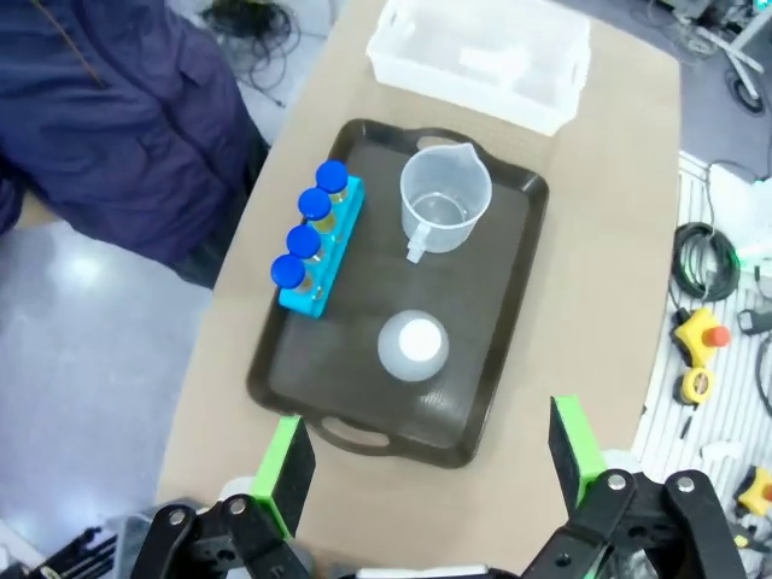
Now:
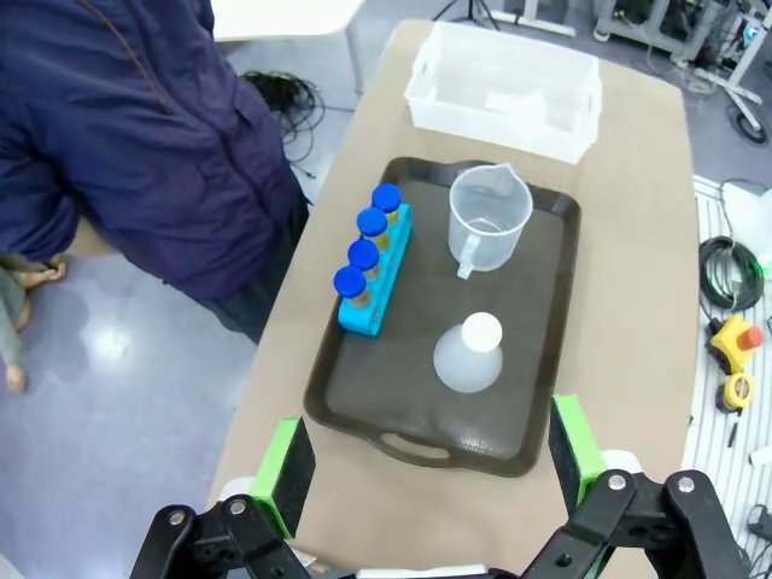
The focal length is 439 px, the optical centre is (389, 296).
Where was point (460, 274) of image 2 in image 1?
[409, 258]
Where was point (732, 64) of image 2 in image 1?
[737, 29]
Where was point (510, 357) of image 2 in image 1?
[457, 348]
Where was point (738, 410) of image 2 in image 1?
[695, 405]
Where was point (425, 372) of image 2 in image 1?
[369, 356]
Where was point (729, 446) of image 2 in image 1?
[681, 438]
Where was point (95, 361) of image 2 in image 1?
[62, 298]
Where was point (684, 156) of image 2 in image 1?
[673, 137]
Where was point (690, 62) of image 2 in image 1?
[693, 19]
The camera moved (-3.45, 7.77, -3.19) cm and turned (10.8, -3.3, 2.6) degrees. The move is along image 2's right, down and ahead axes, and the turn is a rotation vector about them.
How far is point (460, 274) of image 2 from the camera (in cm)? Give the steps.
Same point in image 1: (409, 258)
Lens distortion: small
Without the rotation = (409, 258) rotated by (-10.8, 3.3, -2.6) degrees = (435, 340)
Shift in y = 340 - 274 = 66 px
Pixels from centre = 340 - 296 = 44 px
Depth = (focal length × move down - pixels from centre × move ahead) / shift = (439 × 7.77 - 44 × (-3.19)) / 66 = (3411.03 - (-140.36)) / 66 = 3551.39 / 66 = 53.8 cm
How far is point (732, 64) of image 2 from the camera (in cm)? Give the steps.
Same point in image 1: (737, 29)
Lens distortion: too large to triangulate
Depth ≈ 184.9 cm
